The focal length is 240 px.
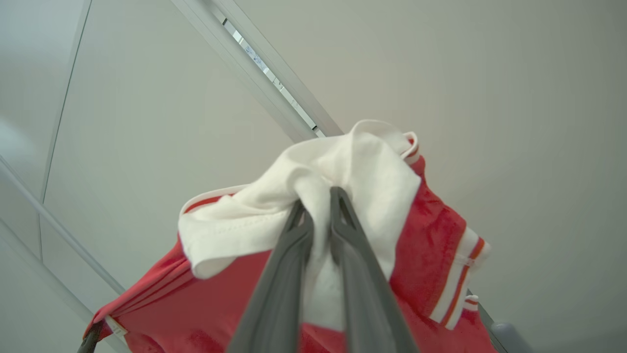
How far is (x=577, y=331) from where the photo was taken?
0.42 m

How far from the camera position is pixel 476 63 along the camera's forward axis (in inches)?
12.96

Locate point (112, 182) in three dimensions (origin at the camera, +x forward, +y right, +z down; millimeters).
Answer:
(710, -600, 14)

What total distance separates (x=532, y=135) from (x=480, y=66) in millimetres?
124

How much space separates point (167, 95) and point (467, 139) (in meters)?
0.60

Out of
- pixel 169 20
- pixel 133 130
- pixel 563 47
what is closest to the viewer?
pixel 563 47

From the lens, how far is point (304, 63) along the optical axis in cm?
41.2

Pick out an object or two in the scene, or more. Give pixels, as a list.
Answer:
- garment [431, 236]

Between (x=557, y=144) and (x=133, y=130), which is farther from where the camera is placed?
(x=133, y=130)

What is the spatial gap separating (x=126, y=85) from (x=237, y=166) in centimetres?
34.5

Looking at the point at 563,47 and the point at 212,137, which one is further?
the point at 212,137

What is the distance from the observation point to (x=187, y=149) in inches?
22.49

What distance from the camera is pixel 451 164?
15.25 inches

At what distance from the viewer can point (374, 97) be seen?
39.2cm

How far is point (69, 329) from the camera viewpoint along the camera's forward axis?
3.034ft

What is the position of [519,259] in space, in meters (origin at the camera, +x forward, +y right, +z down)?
(0.404, 0.353, 0.140)

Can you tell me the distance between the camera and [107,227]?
79.4cm

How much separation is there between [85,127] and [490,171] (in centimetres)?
96.4
